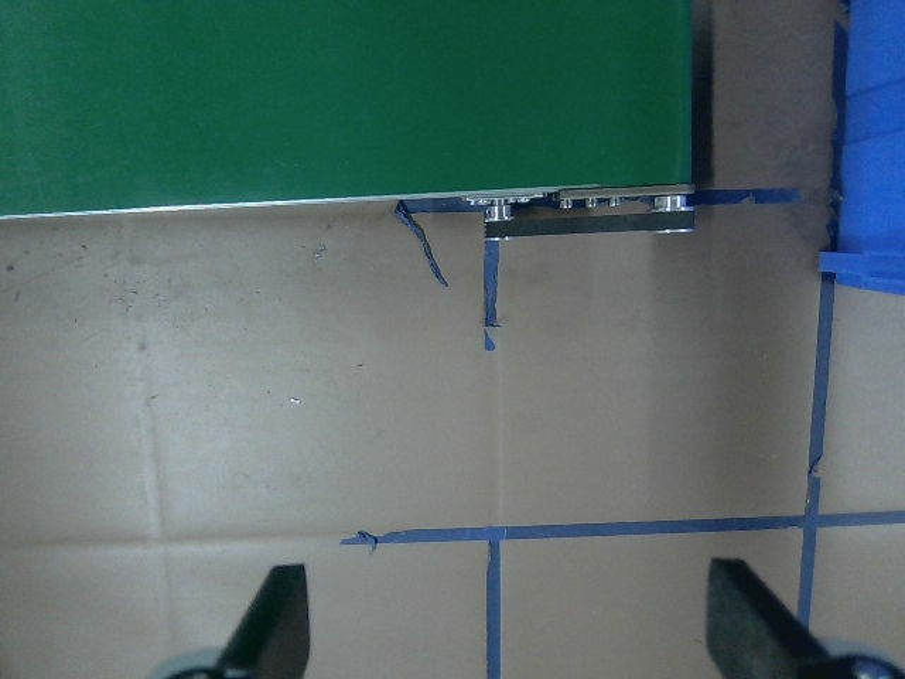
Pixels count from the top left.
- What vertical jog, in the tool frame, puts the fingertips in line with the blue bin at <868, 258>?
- up 8.0 cm
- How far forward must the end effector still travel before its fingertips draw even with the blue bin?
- approximately 25.8 cm
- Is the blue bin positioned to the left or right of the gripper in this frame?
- right
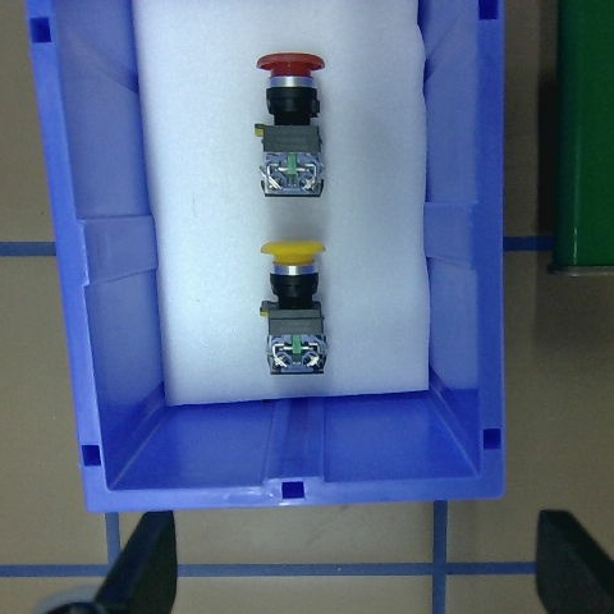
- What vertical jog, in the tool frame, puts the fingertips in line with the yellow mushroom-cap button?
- up 6.9 cm
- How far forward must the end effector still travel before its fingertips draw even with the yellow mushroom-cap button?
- approximately 19.4 cm
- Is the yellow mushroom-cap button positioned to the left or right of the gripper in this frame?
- left
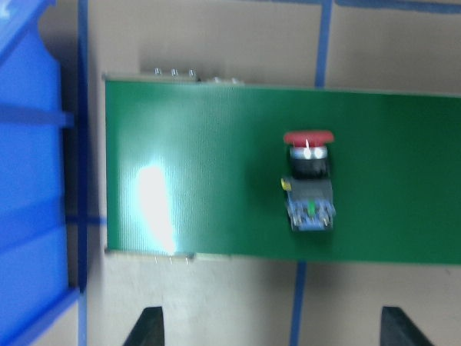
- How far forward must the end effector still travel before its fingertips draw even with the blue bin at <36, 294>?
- approximately 16.1 cm
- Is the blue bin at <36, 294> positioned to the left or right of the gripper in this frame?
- left
